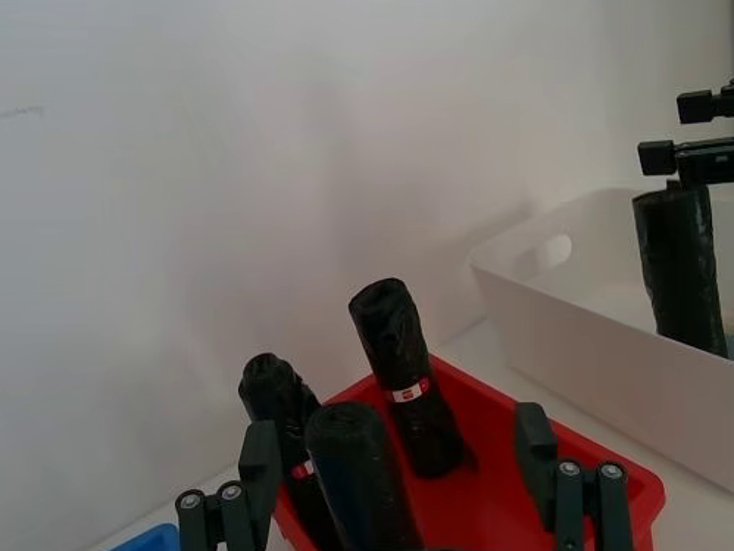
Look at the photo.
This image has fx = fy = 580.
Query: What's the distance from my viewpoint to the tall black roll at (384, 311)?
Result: Approximately 39.3 cm.
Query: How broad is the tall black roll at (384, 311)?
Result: Approximately 3.7 cm.
